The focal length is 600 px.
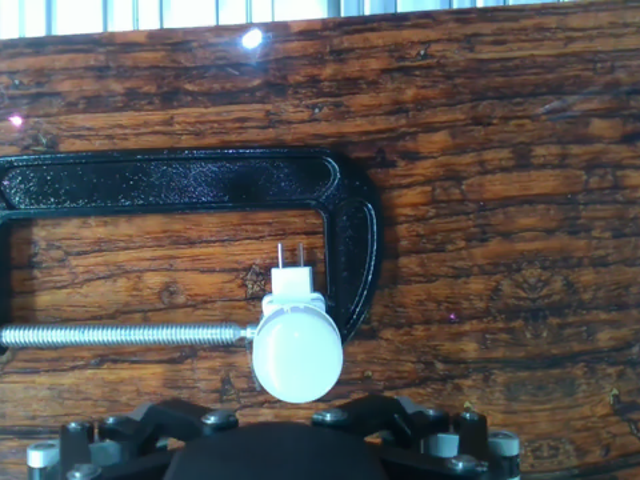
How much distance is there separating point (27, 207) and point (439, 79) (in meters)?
0.30

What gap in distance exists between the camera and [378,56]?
425 mm

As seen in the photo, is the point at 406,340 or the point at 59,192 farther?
the point at 406,340

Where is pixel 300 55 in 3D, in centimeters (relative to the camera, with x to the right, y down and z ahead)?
(-1.4, -12.9, 42.1)

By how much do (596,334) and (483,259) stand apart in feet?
0.31

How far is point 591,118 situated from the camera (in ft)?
1.44

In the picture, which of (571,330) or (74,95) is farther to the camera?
(571,330)

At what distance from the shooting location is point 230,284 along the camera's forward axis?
42.0 cm

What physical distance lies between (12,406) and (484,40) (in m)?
0.42

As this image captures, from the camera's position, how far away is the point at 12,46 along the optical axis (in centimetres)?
40.6

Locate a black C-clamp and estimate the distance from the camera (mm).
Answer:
[163, 183], 404 mm

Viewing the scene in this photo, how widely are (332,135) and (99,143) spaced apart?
0.533ft

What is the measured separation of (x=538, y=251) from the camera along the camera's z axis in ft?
1.43

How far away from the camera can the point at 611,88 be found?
0.44 m

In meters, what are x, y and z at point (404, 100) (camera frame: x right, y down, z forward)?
(0.059, -0.098, 0.427)

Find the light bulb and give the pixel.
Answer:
(296, 354)

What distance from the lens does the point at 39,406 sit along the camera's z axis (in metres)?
0.41

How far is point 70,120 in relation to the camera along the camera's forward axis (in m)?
0.41
